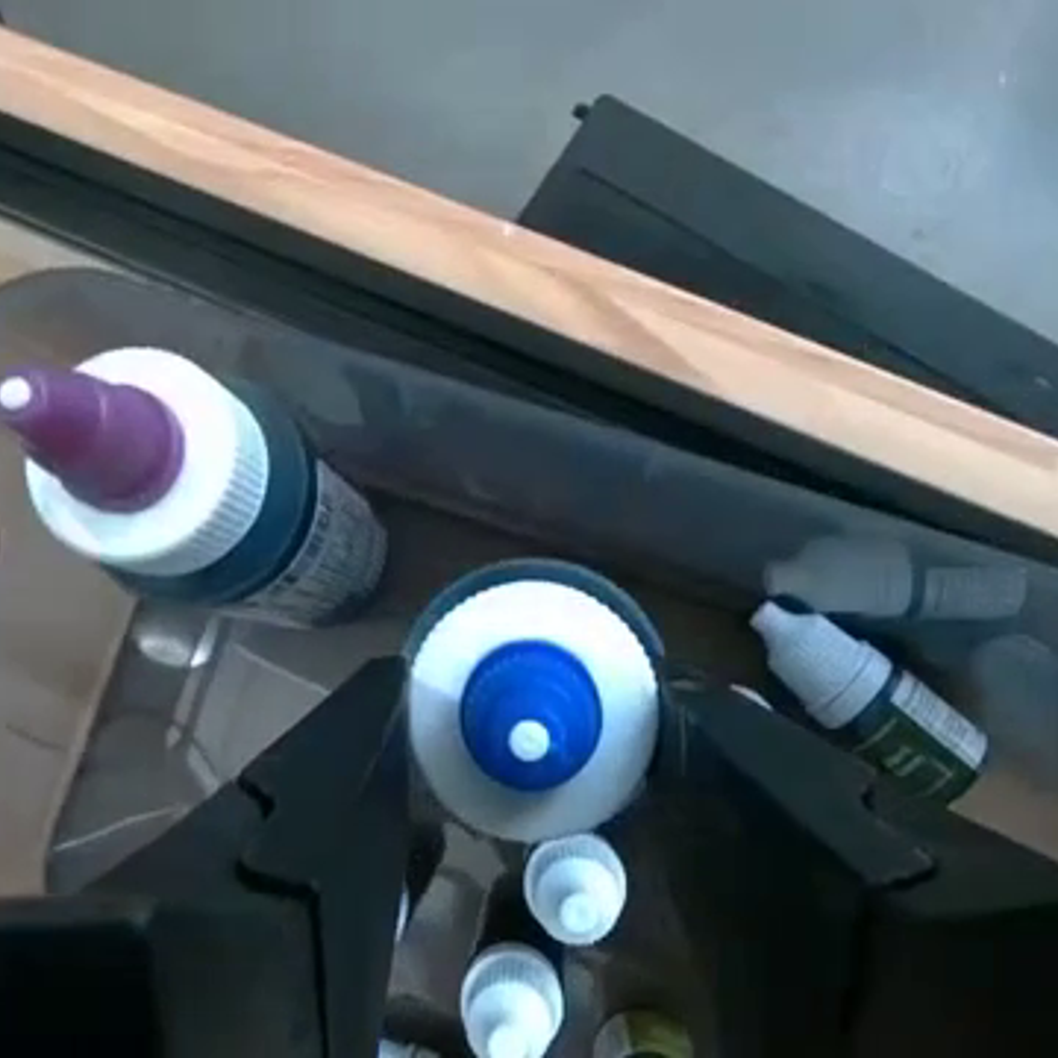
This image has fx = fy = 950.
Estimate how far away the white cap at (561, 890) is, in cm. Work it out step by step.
Actual size ~ 1.7 cm
Edges: (524, 890), (624, 890)
Size in the image = 624 - 524 = 100 px
Distance from the camera = focal length * actual size / size in the image = 950 * 1.7 / 100 = 16.1 cm
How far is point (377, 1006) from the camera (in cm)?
8.5
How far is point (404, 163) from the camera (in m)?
1.133
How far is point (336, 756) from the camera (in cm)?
7.8
